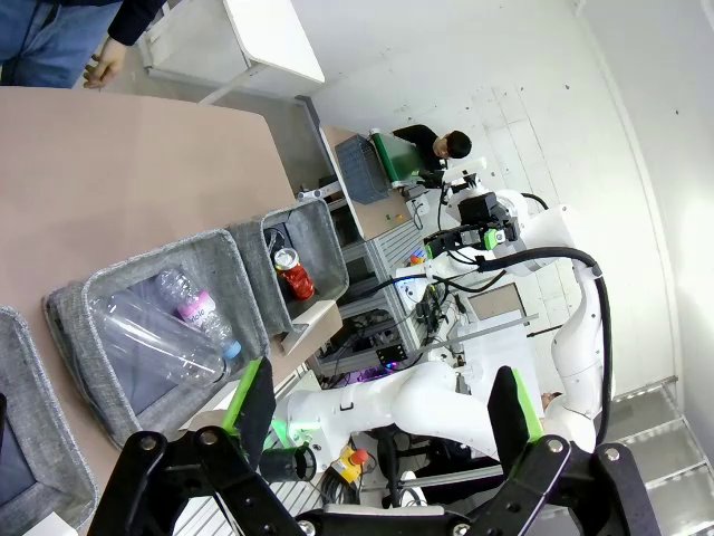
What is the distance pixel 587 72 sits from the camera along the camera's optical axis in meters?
2.294

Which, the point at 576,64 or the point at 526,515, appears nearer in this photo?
the point at 526,515

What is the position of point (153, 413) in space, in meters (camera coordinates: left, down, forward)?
(0.276, 0.189, 0.477)

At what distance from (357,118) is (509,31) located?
4.462 feet

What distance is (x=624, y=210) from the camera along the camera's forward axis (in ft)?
8.404

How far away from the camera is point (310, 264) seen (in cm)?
94.9

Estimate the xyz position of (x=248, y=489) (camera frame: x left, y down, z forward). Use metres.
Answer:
(0.025, 0.049, 0.081)

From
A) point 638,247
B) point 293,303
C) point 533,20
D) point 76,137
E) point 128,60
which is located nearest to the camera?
point 76,137

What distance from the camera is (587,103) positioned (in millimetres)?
2390

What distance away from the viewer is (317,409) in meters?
0.917

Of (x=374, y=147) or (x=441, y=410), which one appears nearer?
(x=441, y=410)

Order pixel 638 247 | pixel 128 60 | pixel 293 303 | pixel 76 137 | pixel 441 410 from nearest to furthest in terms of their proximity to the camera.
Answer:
pixel 76 137
pixel 441 410
pixel 293 303
pixel 128 60
pixel 638 247

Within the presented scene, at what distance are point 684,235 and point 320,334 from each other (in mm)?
2708

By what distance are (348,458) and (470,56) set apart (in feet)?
8.863

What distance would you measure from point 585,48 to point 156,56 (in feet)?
9.070

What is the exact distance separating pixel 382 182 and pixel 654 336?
2.776 metres

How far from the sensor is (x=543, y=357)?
3.095 metres

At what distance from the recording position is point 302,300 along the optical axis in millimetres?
871

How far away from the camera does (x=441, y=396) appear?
29.73 inches

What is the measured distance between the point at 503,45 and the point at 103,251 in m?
2.874

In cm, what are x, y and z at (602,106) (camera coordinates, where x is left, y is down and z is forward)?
(-175.9, -119.8, 235.1)

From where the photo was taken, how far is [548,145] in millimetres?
2606

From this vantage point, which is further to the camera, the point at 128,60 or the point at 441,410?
the point at 128,60
